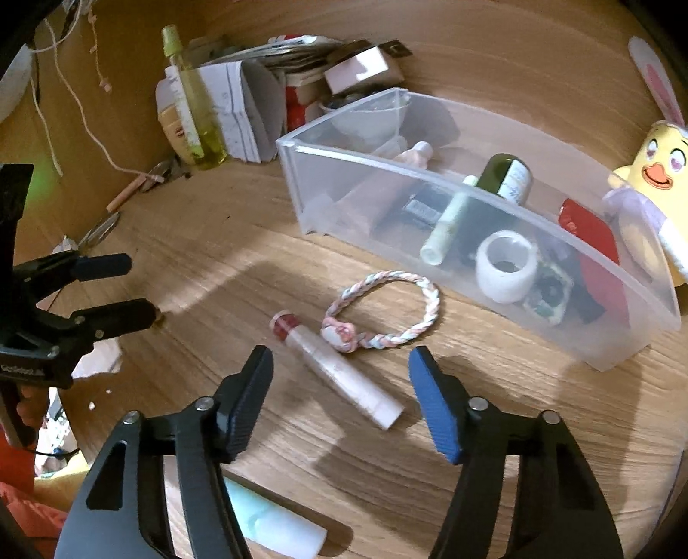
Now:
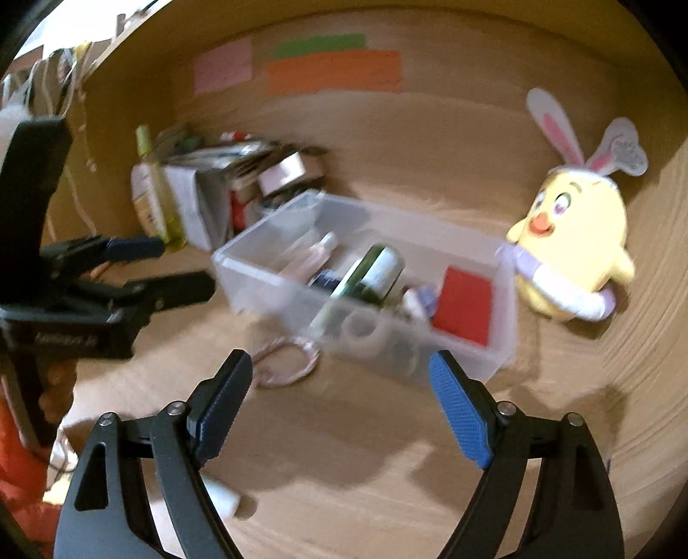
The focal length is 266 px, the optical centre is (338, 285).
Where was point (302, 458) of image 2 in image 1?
[427, 461]
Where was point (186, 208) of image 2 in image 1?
[228, 111]
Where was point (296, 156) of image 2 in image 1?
[374, 50]
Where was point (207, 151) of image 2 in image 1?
[253, 49]
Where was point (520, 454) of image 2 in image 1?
on the gripper
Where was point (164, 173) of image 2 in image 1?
[199, 74]
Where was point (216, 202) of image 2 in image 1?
[267, 104]
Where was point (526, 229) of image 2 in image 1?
[639, 176]
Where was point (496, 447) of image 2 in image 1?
on the gripper
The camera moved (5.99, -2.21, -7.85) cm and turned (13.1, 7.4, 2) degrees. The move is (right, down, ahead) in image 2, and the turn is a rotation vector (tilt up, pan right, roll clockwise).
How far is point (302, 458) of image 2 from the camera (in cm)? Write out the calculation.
Match in image 1: (427, 461)
Lens distortion: too large to triangulate
Depth ≈ 16.4 cm
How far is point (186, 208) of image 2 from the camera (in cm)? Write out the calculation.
Match in image 1: (228, 111)
Lens distortion: too large to triangulate
Depth ≈ 33.7 cm
